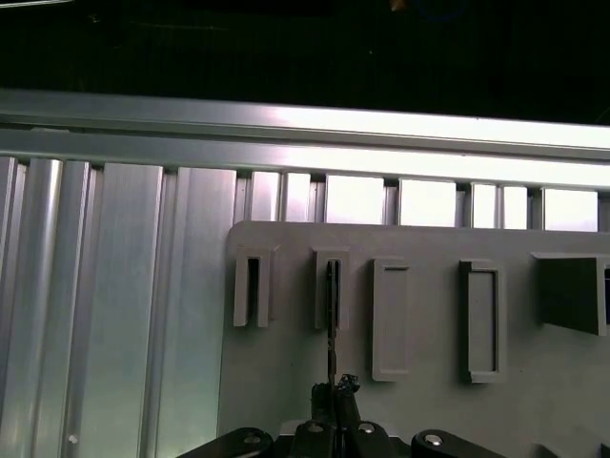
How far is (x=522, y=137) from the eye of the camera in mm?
205

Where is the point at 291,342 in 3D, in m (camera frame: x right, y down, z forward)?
(-0.006, 0.054, 0.191)

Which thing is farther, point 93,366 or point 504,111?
point 504,111

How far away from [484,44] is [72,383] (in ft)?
3.811

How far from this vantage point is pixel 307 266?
19.3 centimetres

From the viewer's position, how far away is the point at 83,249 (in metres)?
0.197

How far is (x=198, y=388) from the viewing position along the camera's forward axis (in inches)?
7.59

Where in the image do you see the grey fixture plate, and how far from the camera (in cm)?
(287, 383), 19.0 cm

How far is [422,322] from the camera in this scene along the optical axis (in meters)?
0.192

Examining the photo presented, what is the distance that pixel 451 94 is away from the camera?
0.978 m

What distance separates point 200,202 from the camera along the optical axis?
199mm

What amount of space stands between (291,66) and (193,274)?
89.3cm

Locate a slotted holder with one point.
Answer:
(319,297)

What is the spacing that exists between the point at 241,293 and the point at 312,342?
0.048 metres

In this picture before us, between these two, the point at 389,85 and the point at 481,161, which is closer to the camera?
the point at 481,161

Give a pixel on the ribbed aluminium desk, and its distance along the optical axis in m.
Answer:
(115, 287), 0.195 m

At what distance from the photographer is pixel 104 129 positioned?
0.661ft

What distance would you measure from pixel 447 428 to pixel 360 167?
141mm

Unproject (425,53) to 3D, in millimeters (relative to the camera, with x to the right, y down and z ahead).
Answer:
(322, -475, 989)

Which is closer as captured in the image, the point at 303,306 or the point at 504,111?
the point at 303,306
